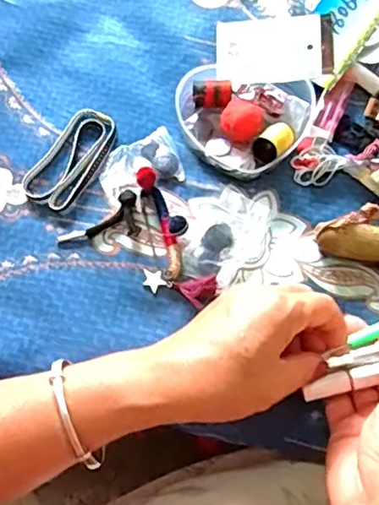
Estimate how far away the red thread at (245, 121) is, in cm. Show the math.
Edges: (260, 106), (231, 143)
Actual span ≈ 3.6 cm
Span in pixels = √((260 - 231)² + (143 - 106)²) = 47 px
Focal length ≈ 570 px
Distance = focal length · actual span / span in pixels = 570 · 3.6 / 47 = 43.7 cm
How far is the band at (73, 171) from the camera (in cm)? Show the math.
Edges: (108, 116), (37, 203)
Actual span ≈ 8.7 cm
Span in pixels = √((108 - 37)² + (203 - 116)²) = 112 px
Distance = focal length · actual span / span in pixels = 570 · 8.7 / 112 = 44.3 cm
